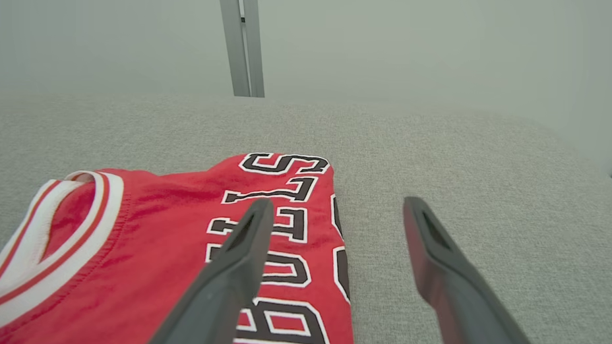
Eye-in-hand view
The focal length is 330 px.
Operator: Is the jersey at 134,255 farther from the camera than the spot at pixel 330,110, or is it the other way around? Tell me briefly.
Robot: The spot at pixel 330,110.
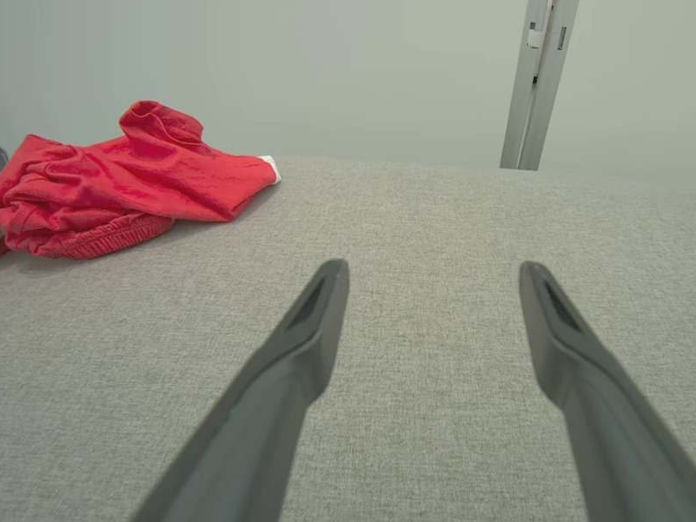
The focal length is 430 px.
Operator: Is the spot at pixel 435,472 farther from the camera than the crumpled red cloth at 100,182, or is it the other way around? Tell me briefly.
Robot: The crumpled red cloth at 100,182.
